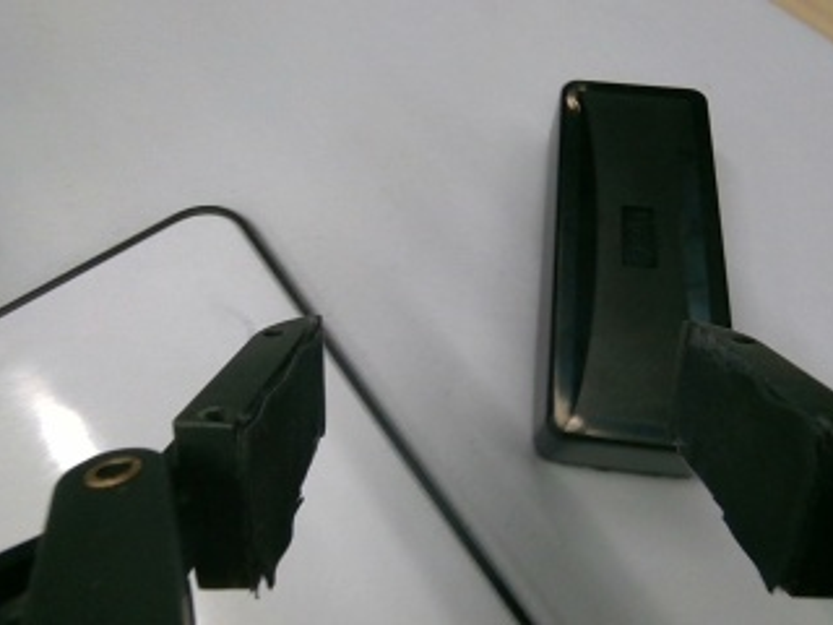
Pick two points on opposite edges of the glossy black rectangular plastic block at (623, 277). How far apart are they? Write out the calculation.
Physical size: about 4.8 cm
Edges: (553, 273), (725, 285)
Apparent size = sqrt((725 - 553)^2 + (285 - 273)^2) = 172 px
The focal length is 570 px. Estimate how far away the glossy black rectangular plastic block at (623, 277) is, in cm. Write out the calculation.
Depth = focal length * physical size / apparent size = 570 * 4.8 / 172 = 15.9 cm
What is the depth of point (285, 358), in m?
0.083
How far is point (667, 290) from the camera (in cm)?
15.7
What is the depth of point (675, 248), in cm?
16.3
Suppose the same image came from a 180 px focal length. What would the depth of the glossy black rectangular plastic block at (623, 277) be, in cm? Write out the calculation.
Depth = focal length * physical size / apparent size = 180 * 4.8 / 172 = 5.0 cm
